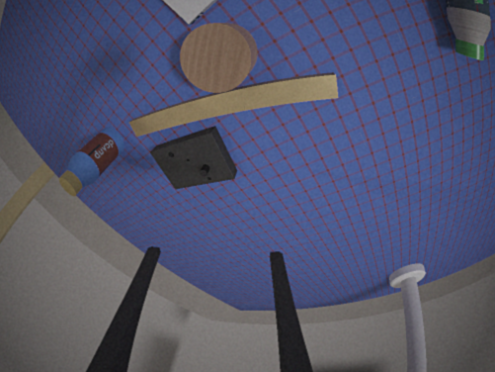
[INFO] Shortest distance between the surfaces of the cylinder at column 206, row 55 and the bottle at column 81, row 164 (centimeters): 15.5 centimeters
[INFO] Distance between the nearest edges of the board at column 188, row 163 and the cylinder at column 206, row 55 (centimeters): 5.1 centimeters
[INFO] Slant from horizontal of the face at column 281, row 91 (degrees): 0°
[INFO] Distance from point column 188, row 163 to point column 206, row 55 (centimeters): 13.2 centimeters
